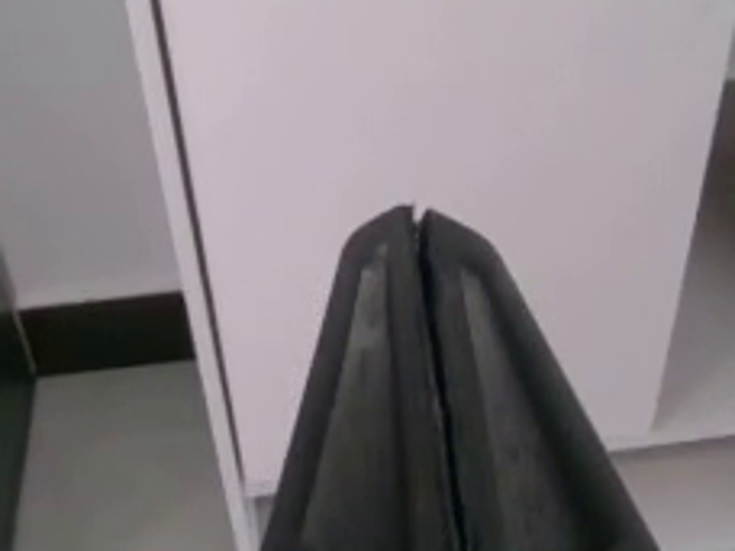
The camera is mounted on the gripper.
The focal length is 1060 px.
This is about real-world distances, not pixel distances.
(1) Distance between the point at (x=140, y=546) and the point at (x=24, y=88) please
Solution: 334mm
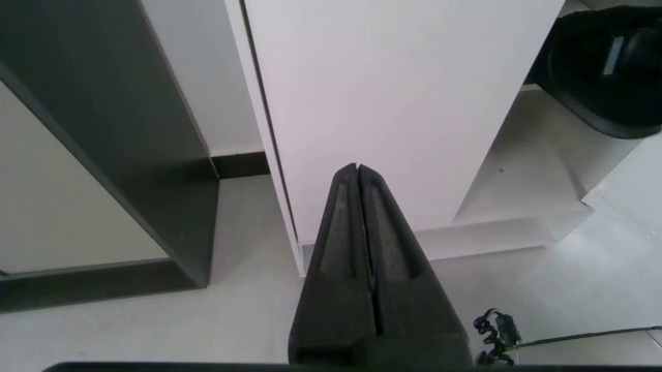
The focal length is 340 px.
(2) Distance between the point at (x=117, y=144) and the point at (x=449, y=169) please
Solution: 402mm
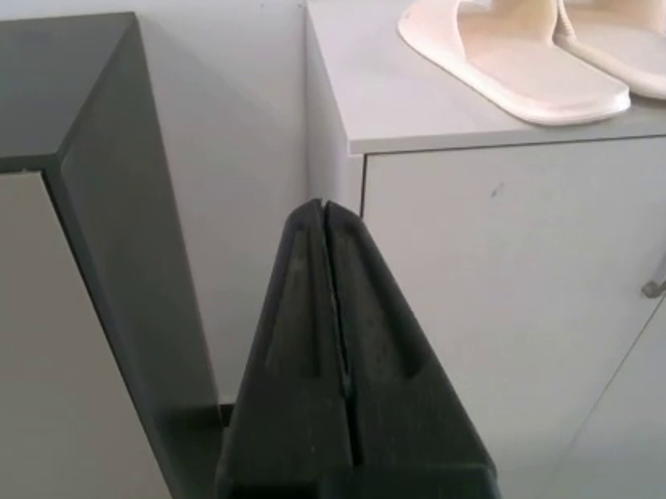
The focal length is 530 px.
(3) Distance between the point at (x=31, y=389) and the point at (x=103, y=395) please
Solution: 58mm
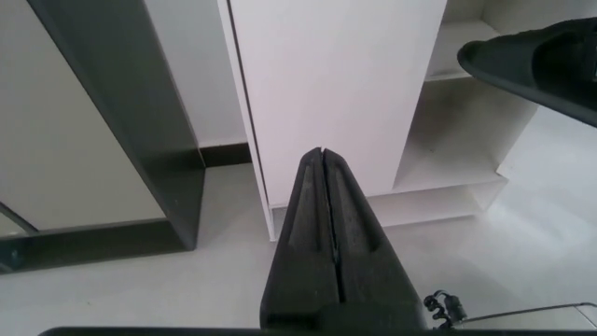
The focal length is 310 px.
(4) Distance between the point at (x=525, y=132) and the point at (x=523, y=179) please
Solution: 108mm
